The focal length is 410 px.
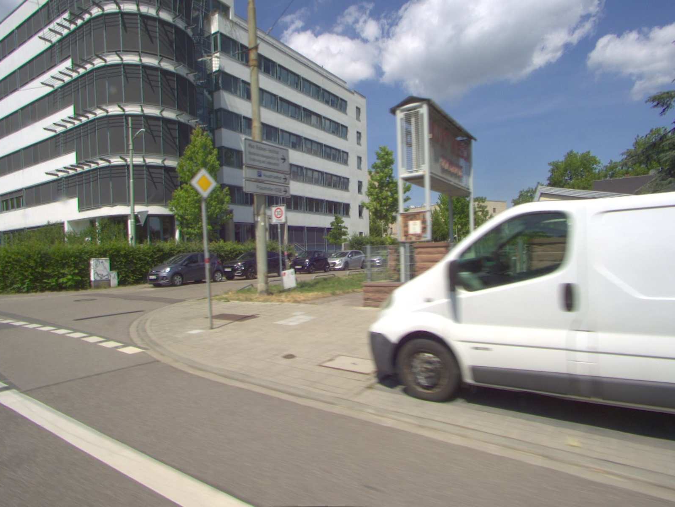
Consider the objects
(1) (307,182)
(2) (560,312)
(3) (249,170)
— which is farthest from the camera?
(1) (307,182)

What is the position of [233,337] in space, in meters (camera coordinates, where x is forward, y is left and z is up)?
(7.36, 1.87, -1.45)

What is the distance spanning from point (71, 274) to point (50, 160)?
17.6 meters

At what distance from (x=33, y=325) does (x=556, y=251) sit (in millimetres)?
10311

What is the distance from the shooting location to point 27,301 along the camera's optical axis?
1396 centimetres

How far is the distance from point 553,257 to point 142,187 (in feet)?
89.1

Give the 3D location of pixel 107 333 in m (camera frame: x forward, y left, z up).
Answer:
(7.88, 4.50, -1.51)

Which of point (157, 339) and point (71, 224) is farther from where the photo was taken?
point (71, 224)

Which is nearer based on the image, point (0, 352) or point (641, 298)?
point (641, 298)

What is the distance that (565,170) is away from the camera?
79389 millimetres

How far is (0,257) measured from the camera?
17111 millimetres

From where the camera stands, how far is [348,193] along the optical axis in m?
52.3

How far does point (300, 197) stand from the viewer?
43808mm

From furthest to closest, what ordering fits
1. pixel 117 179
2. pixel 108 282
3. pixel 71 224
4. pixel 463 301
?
1. pixel 71 224
2. pixel 117 179
3. pixel 108 282
4. pixel 463 301

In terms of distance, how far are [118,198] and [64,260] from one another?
30.7ft

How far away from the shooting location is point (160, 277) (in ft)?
59.2

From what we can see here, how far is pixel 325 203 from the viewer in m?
47.9

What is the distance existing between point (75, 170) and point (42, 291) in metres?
13.9

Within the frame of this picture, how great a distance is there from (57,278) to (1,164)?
87.2 ft

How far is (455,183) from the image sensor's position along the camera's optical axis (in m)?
11.5

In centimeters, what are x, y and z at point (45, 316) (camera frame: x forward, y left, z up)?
(1025, 747, -154)

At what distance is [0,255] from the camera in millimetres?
17196

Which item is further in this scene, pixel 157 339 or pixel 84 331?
pixel 84 331
